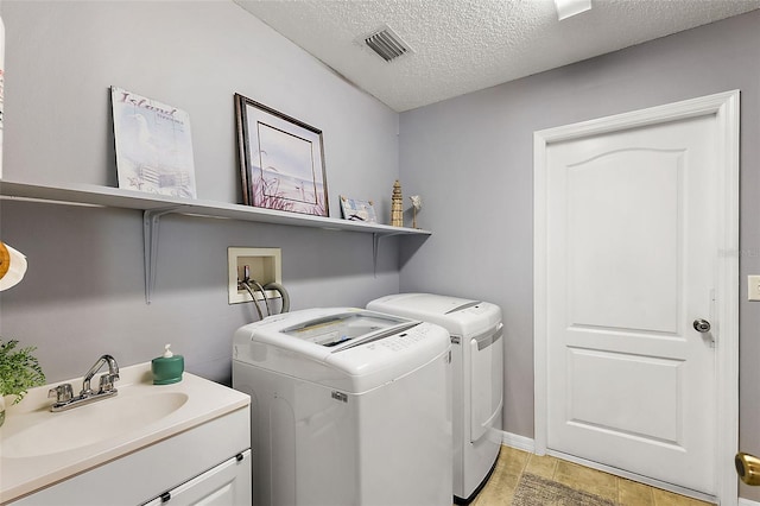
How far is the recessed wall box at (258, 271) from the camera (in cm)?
178.0
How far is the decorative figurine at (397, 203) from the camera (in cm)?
257.6
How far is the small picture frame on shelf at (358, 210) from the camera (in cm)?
232.8
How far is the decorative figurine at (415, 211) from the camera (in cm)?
268.6
